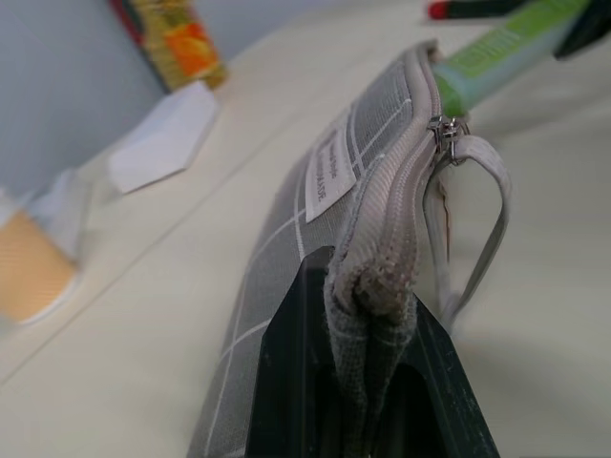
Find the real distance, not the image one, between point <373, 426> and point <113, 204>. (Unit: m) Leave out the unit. 0.383
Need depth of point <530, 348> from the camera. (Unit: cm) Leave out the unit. 12.3
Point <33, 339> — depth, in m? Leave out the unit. 0.254
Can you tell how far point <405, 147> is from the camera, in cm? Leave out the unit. 8.4
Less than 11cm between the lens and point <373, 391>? Yep
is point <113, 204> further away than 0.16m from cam Yep
